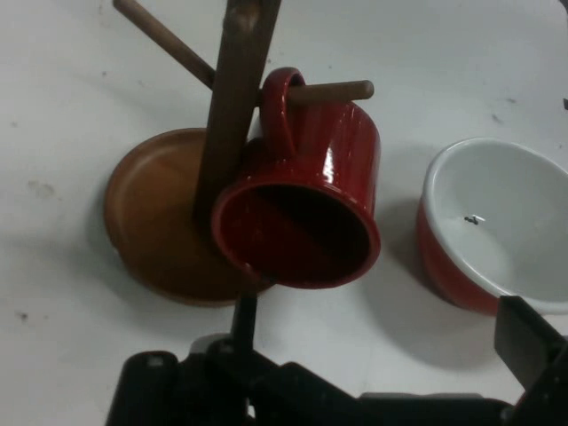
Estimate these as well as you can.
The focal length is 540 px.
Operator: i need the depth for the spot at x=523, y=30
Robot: 64.9 centimetres
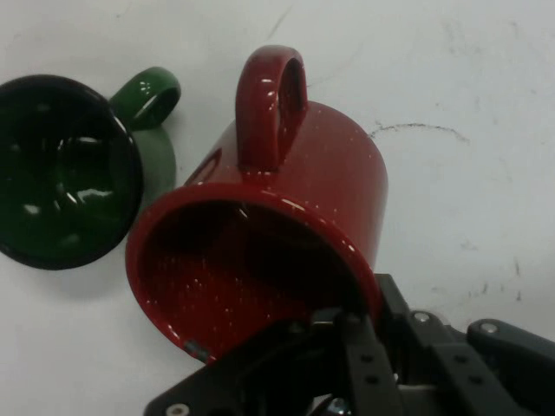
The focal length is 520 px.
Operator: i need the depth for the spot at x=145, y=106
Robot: 26.8 centimetres
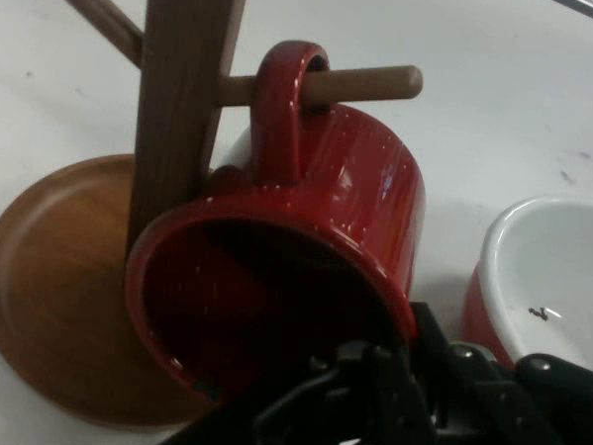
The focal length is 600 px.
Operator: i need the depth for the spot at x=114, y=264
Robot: 28.9 centimetres
